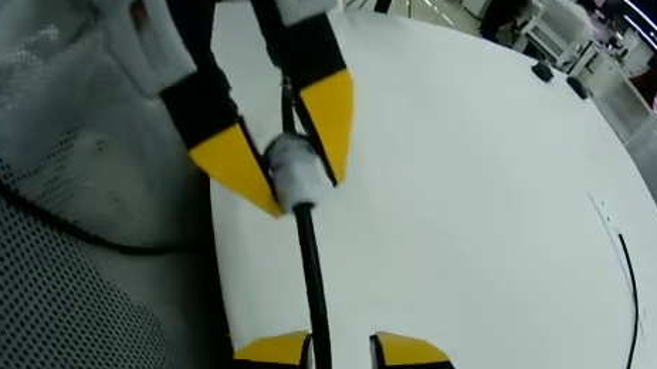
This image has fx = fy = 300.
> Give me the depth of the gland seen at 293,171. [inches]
It's roughly 4.5 inches from the lens.
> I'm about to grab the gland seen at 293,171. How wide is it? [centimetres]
Maybe 2.0 centimetres.
